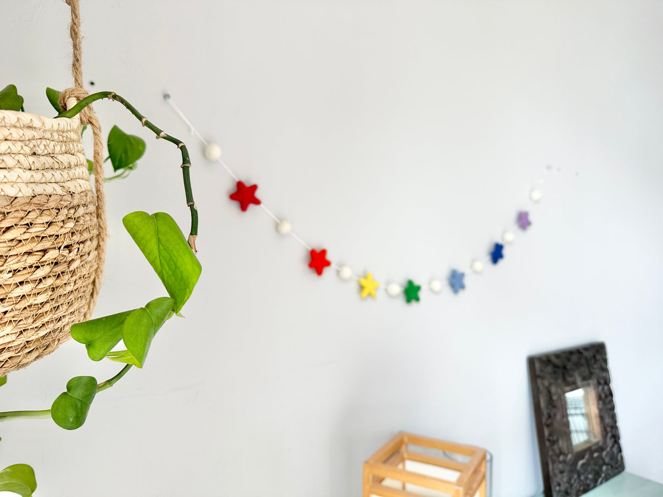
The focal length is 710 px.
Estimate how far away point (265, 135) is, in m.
1.147
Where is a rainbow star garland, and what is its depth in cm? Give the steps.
Pixel: (347, 272)
Edges: (164, 96), (482, 272)
Apparent span = √((482 - 164)² + (272 - 96)²) = 363 px
Actual span ≈ 65.7 cm
Distance from the camera = focal length × actual span / apparent span = 710 × 65.7 / 363 = 128.5 cm
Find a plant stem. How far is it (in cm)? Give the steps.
Pixel: (159, 135)
Edges: (97, 93), (197, 233)
Apparent span = √((197 - 97)² + (233 - 93)²) = 172 px
Actual span ≈ 17.6 cm
Distance from the camera = focal length × actual span / apparent span = 710 × 17.6 / 172 = 72.7 cm
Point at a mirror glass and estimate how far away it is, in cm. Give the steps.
Pixel: (582, 417)
Edges: (581, 388), (585, 447)
Apparent span = √((585 - 581)² + (447 - 388)²) = 59 px
Actual span ≈ 14.2 cm
Distance from the camera = focal length × actual span / apparent span = 710 × 14.2 / 59 = 170.9 cm
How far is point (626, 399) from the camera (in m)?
1.916
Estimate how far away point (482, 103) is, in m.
1.492
